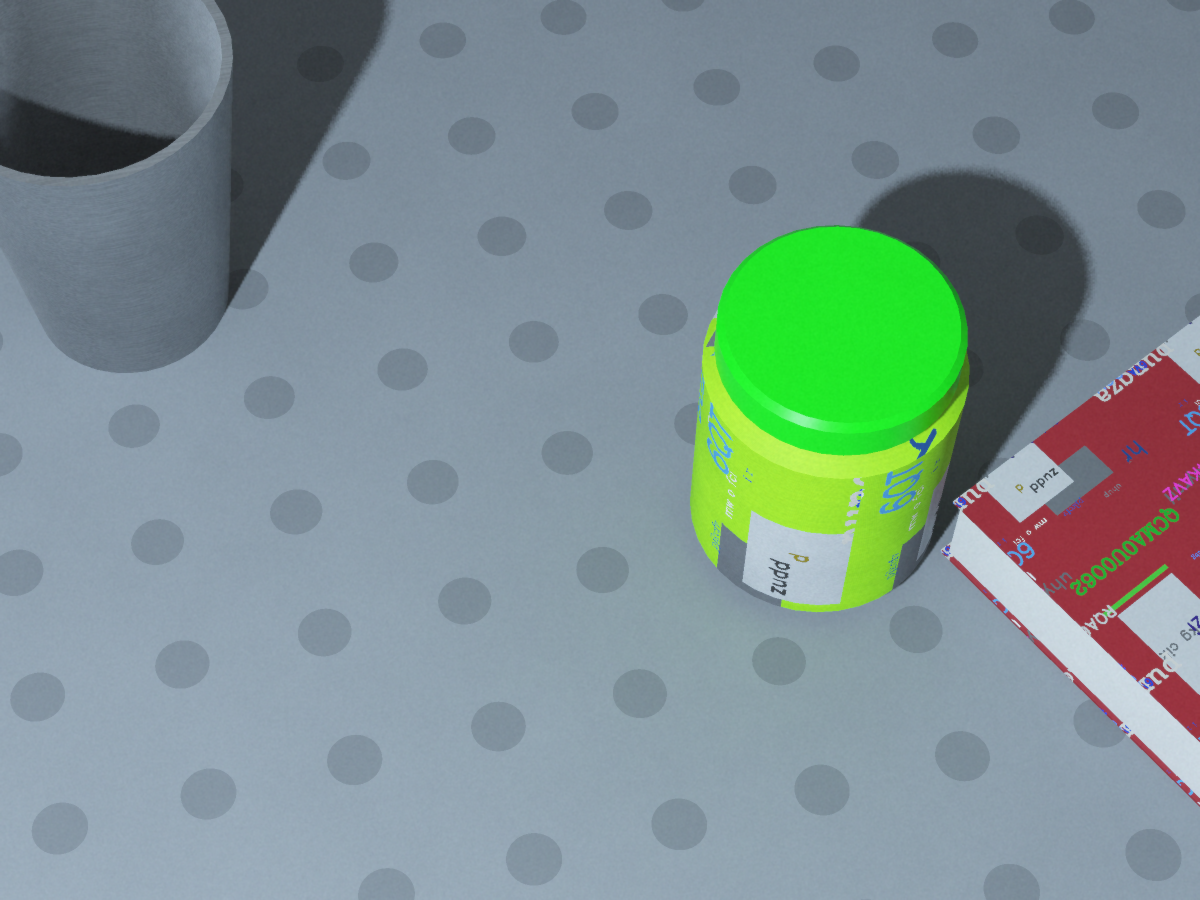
Prompt: The jar at (827, 417) is how far from the camera? Reply in plain English.
Response: 677mm or so.

Prompt: between the spot at pixel (846, 424) and the spot at pixel (371, 300) which is further from camera
Reply in plain English.
Response: The more distant is the spot at pixel (371, 300).

Prompt: So how far away from us is the spot at pixel (976, 344) in this picture? Reply in plain English.
Response: Maybe 811mm.

Prompt: Find the distance between the spot at pixel (37, 649) and the camera. Reply in plain English.
Response: It's about 751mm away.

Prompt: Checking: how far is the spot at pixel (753, 533) from my camera right now? Reply in plain English.
Response: Close to 728mm.

Prompt: In the actual world, the spot at pixel (846, 424) is how far from the jar at (827, 417)? Reply in plain English.
Response: That's roughly 5mm.

Prompt: Kindly provide the distance between the spot at pixel (371, 300) and the spot at pixel (753, 533). Reply in plain English.
Response: My estimate is 160mm.

Prompt: How far is the spot at pixel (37, 649) to the spot at pixel (976, 344)? Reply in plain English.
Response: Straight line: 299mm.

